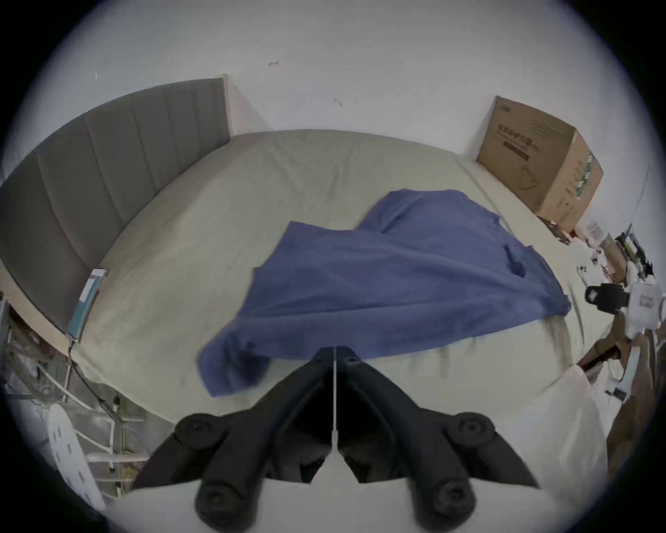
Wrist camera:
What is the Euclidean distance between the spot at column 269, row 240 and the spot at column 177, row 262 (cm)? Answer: 16.4 cm.
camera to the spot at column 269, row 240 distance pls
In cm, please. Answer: 29.9 cm.
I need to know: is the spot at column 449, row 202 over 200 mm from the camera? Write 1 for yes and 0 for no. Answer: 1
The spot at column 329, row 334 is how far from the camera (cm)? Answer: 19.7 cm.
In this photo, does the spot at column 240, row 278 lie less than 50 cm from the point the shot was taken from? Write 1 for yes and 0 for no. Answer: 1
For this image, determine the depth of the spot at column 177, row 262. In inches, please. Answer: 10.2 in.
